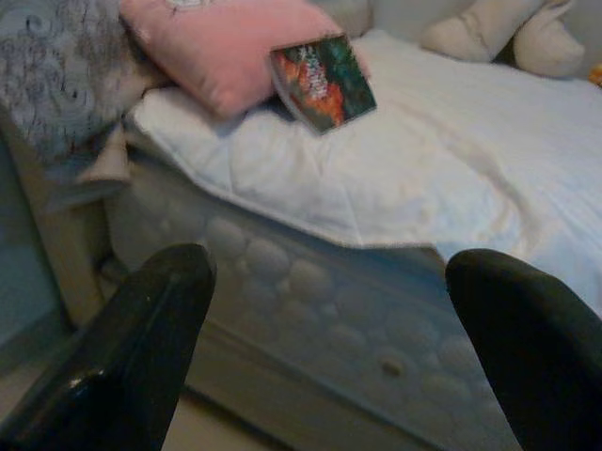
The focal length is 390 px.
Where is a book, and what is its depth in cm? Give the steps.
Location: (322, 82)
Edges: (303, 44), (340, 125)
Apparent span = √((340 − 303)² + (125 − 44)²) = 89 px
True span ≈ 13.8 cm
Depth = focal length × true span / apparent span = 390 × 13.8 / 89 = 60.5 cm
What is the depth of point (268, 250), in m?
0.520
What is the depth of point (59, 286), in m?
0.816
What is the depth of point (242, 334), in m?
0.624
